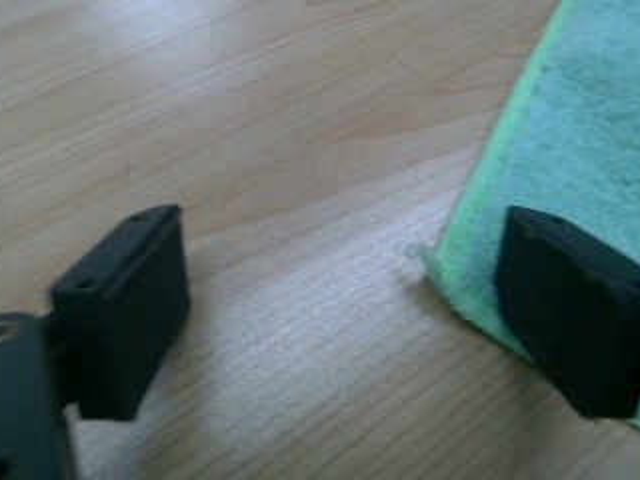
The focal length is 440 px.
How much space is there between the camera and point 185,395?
0.305 ft

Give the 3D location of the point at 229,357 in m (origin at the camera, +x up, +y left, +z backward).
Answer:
(-0.026, 0.020, -0.097)

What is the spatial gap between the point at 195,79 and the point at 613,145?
0.117m

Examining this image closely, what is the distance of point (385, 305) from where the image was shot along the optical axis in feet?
0.339

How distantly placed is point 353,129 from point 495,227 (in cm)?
5.0

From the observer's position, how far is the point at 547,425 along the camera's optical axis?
0.304ft

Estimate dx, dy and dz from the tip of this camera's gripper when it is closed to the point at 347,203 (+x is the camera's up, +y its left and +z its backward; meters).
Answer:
(0.012, 0.001, -0.003)

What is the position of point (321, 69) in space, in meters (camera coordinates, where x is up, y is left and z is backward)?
(0.054, 0.000, -0.136)

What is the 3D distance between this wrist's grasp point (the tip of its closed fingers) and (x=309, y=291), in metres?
0.017

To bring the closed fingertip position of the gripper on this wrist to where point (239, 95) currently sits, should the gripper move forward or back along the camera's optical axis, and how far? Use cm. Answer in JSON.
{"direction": "forward", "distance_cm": 1.9}

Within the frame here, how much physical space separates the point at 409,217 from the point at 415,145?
0.024m

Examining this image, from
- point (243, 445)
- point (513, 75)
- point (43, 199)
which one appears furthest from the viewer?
point (513, 75)

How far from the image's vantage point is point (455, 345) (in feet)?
0.327

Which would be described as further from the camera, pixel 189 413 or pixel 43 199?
pixel 43 199

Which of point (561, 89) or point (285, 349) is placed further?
point (561, 89)

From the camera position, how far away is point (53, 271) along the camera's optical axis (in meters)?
0.104

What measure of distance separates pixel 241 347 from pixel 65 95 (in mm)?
95

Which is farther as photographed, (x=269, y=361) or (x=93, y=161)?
(x=93, y=161)

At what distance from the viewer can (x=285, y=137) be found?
0.124 meters

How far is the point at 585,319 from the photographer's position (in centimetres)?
6.7

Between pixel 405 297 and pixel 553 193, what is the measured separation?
4.2 centimetres

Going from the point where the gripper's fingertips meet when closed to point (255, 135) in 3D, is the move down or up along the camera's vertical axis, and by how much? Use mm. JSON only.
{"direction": "up", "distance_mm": 32}

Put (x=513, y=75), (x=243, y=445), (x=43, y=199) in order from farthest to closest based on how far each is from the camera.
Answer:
(x=513, y=75), (x=43, y=199), (x=243, y=445)

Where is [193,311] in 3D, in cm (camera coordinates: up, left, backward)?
(-1.7, 3.0, -10.1)

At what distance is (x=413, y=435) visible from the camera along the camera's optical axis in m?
0.091

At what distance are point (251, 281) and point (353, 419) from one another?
3.9 cm

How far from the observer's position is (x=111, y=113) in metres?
0.126
